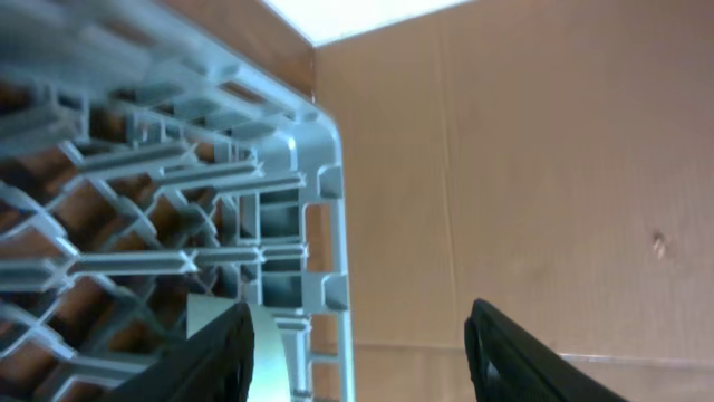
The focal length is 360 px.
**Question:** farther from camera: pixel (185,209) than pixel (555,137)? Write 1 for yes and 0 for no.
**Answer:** 0

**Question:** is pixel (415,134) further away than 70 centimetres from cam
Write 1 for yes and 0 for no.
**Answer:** 0

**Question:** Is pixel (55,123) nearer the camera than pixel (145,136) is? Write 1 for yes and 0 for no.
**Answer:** 1

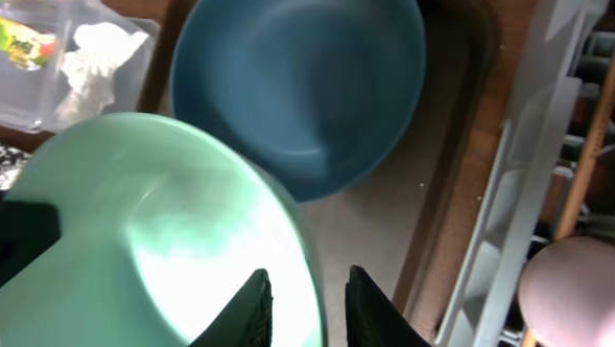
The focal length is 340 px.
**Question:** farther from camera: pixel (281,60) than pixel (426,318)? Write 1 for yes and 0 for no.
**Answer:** 1

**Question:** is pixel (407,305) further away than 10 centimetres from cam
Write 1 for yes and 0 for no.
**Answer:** 1

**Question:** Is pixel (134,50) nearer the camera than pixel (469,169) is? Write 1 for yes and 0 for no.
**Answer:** 0

